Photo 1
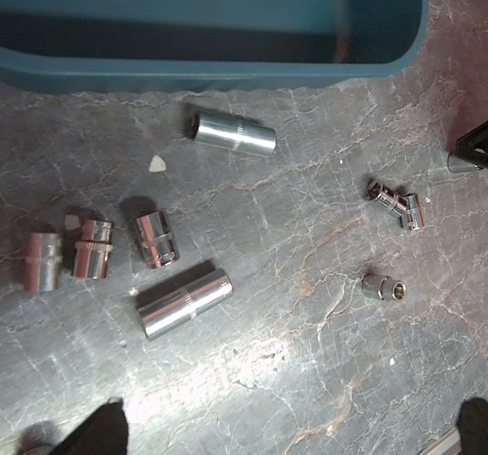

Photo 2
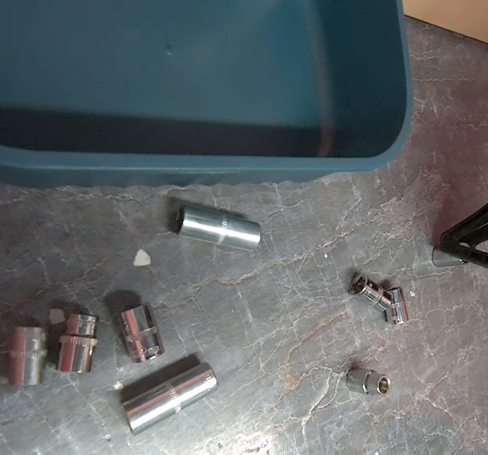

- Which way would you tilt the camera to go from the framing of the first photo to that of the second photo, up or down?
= up
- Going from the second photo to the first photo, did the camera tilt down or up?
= down
